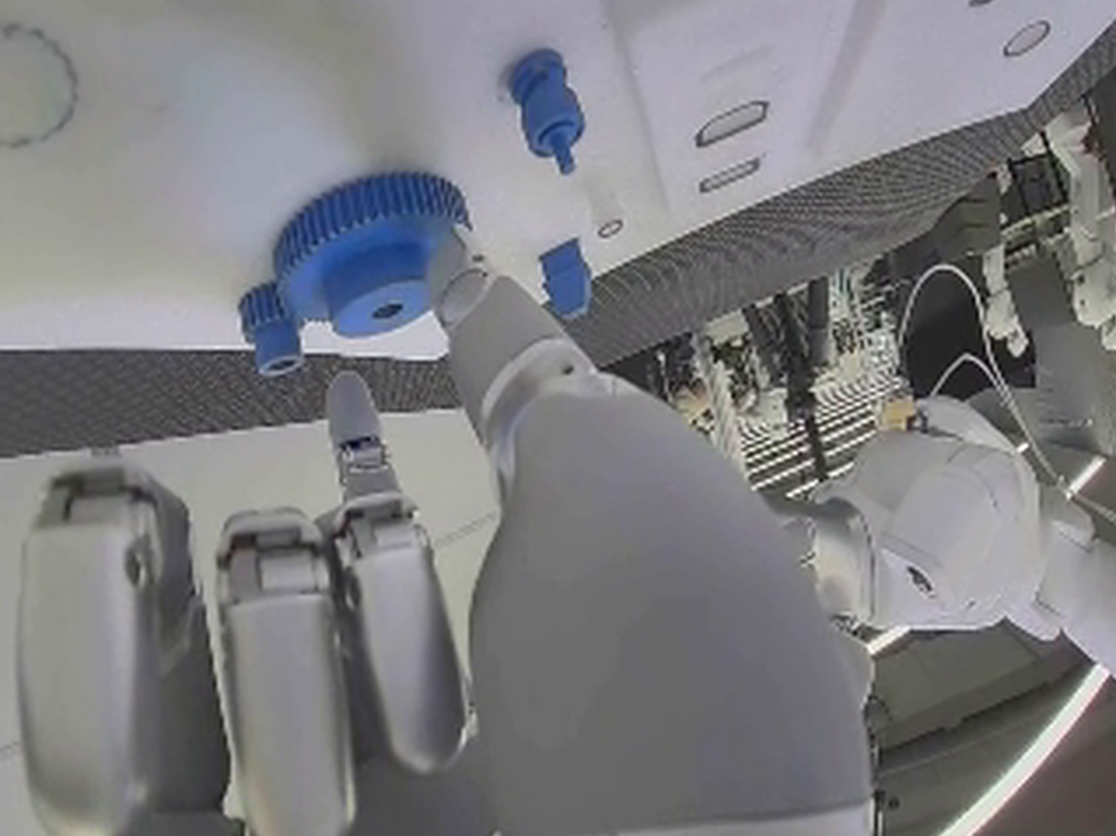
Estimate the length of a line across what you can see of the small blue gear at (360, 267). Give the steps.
Physical size ≈ 4.4 cm
Edges: (339, 333), (392, 174)
Size in the image = √((392 - 339)² + (333 - 174)²) = 168 px
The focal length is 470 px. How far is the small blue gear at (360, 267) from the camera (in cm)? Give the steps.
Distance from the camera = focal length × physical size / size in the image = 470 × 4.4 / 168 = 12.3 cm
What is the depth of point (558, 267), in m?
0.202
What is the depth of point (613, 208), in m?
0.153
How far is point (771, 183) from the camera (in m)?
0.188
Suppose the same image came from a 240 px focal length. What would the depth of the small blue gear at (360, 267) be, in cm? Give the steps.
Distance from the camera = focal length × physical size / size in the image = 240 × 4.4 / 168 = 6.3 cm
